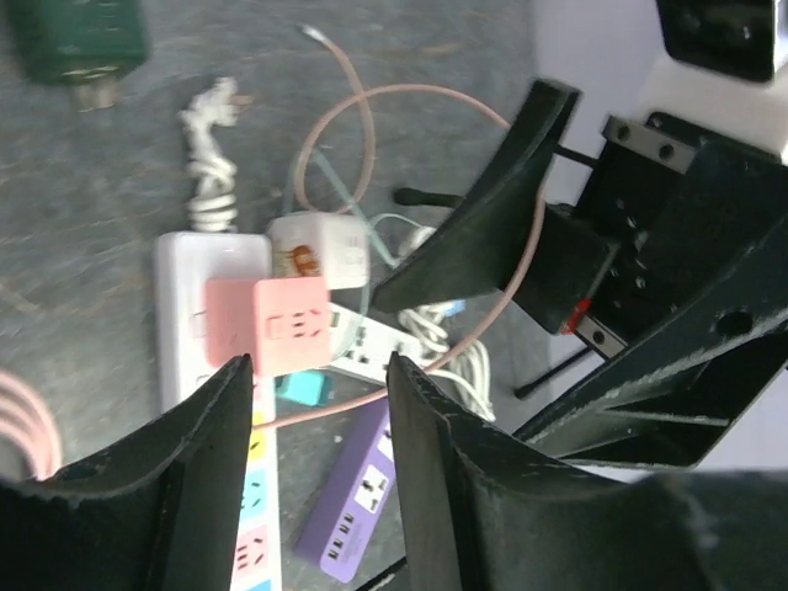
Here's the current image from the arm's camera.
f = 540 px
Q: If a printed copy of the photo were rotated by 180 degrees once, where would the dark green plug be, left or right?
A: Right
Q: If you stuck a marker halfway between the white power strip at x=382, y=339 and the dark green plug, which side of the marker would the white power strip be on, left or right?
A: Right
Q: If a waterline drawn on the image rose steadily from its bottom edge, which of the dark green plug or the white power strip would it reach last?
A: The dark green plug
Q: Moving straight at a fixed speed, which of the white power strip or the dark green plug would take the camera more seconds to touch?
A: The white power strip
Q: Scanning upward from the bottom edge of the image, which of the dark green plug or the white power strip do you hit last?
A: The dark green plug
